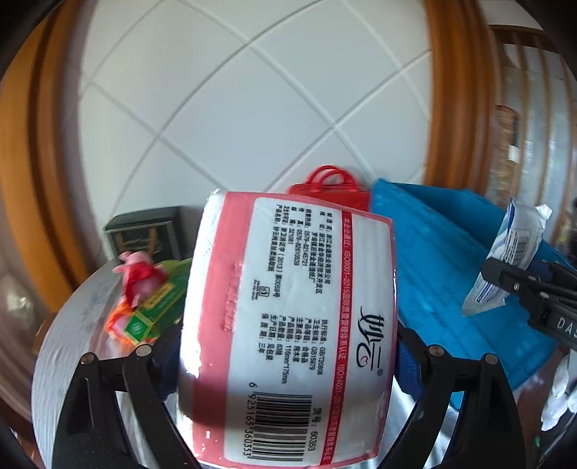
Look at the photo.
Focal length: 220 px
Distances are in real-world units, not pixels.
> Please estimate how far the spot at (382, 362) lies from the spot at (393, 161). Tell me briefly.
Somewhere around 91.3 centimetres.
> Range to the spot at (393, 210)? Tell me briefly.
The depth is 47.9 centimetres.
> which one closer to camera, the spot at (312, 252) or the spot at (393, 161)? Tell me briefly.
The spot at (312, 252) is the nearer one.
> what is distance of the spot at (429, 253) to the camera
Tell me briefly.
It's about 36.9 centimetres away.
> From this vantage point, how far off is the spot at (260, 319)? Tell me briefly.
Roughly 7.3 centimetres from the viewpoint.
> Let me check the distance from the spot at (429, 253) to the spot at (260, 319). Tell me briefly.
roughly 41.0 centimetres
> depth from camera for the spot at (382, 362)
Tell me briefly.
About 7.4 centimetres from the camera.
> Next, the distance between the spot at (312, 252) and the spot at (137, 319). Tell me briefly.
They're about 41.3 centimetres apart.
